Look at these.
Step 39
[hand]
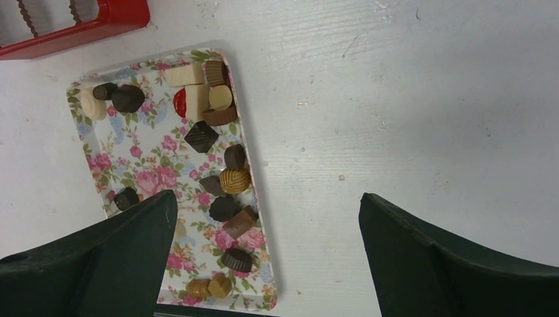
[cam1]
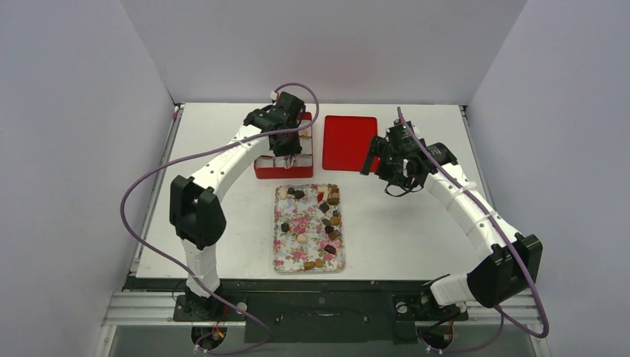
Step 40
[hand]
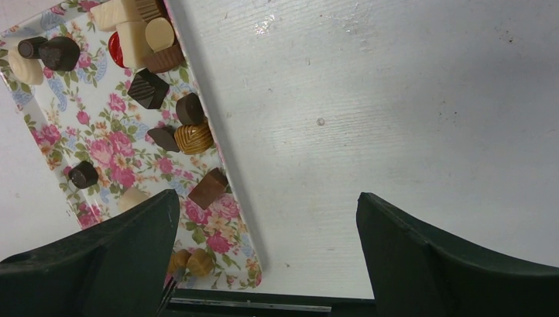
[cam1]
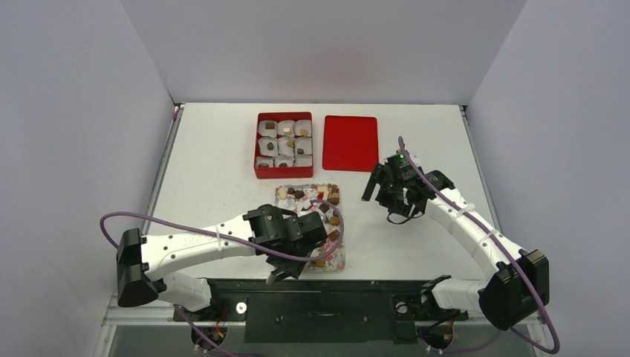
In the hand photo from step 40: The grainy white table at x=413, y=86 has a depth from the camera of 9.1 in.
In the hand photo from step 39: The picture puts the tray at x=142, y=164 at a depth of 15.5 in.
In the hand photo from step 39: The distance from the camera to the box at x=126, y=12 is 12.0 in.
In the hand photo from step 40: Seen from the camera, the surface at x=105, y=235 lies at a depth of 3.6 in.
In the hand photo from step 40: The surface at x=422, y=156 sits 9.7 in from the camera.
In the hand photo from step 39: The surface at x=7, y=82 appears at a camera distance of 16.8 in.
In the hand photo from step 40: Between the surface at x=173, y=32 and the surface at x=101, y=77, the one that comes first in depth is the surface at x=173, y=32.
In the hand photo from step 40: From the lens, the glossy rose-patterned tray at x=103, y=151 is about 13.4 in away.
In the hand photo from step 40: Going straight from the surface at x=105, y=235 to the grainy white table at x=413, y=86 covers 8.2 in.
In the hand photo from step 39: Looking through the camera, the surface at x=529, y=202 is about 11.3 in away.
